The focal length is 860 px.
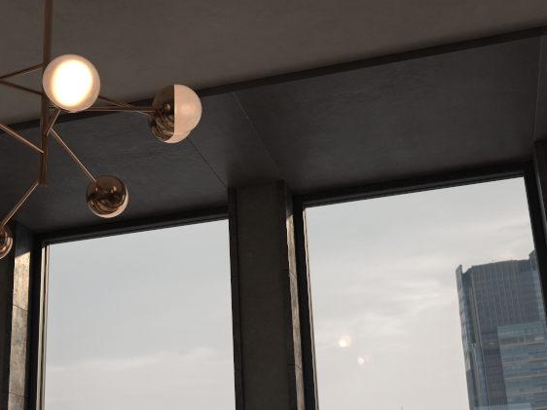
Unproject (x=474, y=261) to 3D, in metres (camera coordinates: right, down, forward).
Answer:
(1.24, 0.35, 5.34)

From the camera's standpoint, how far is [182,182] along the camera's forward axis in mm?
5495

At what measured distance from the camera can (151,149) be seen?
5042mm

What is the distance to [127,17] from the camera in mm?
3924

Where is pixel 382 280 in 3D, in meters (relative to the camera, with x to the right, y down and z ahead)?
(0.69, 0.48, 5.44)

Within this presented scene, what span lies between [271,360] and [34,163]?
1.85 metres

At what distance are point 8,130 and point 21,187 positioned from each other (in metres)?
2.52

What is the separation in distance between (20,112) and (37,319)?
5.96 ft

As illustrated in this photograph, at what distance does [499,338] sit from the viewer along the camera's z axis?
5132 mm

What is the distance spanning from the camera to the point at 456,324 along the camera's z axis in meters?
5.23

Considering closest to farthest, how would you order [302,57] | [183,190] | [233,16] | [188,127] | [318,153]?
[188,127], [233,16], [302,57], [318,153], [183,190]

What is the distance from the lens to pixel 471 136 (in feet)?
16.8

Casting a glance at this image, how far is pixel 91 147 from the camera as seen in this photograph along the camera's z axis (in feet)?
16.3

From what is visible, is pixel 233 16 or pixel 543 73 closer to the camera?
pixel 233 16

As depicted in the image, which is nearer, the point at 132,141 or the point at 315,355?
the point at 132,141

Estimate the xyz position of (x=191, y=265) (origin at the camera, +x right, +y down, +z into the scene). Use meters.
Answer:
(-0.56, 0.41, 5.81)

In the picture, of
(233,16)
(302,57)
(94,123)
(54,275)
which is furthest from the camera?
(54,275)

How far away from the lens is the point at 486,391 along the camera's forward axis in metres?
5.04

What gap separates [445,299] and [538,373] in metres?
0.70

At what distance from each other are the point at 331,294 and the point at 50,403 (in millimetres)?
2042

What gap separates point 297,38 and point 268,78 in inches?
14.3

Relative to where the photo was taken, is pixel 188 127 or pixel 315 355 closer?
pixel 188 127

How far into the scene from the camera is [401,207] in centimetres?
559
